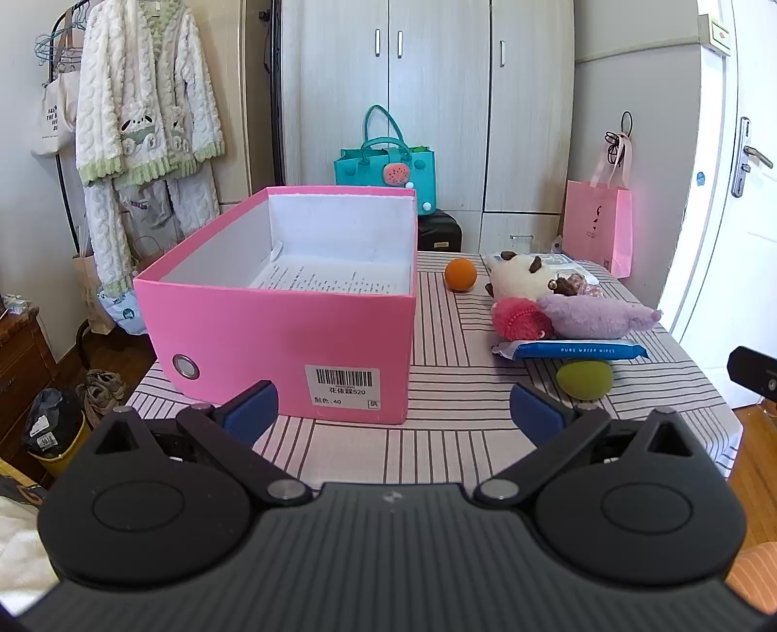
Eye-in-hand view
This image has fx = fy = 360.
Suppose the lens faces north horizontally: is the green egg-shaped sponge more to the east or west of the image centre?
East.
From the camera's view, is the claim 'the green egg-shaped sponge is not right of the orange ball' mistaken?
Yes.
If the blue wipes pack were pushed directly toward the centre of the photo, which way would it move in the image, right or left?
Left.
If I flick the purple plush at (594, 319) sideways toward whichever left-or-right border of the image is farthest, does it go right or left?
Left.
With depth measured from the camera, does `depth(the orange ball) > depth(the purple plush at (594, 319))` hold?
Yes.
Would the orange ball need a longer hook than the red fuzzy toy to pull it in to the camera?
Yes.
